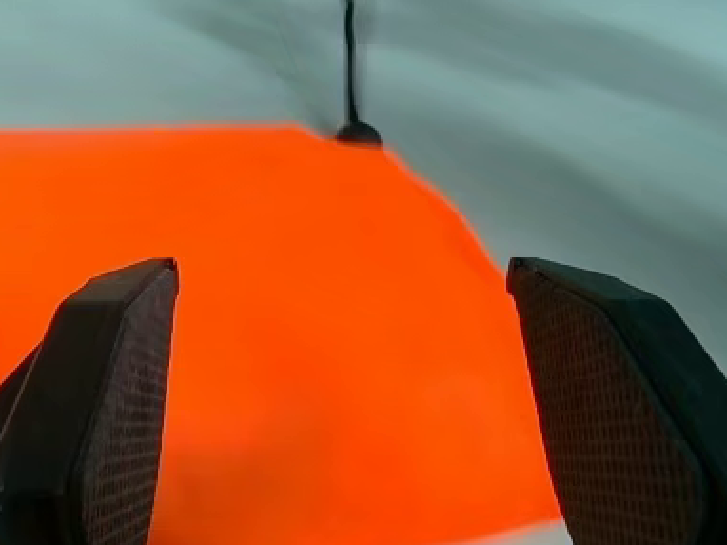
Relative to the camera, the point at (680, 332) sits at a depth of 0.078 m.
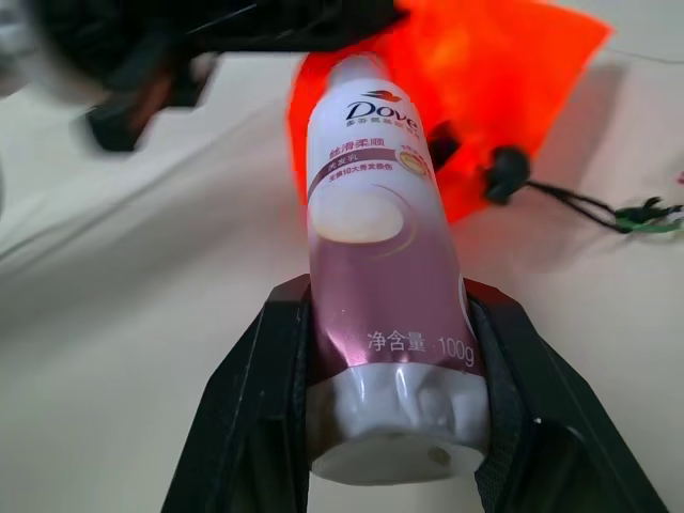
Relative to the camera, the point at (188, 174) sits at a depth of 0.255 m.
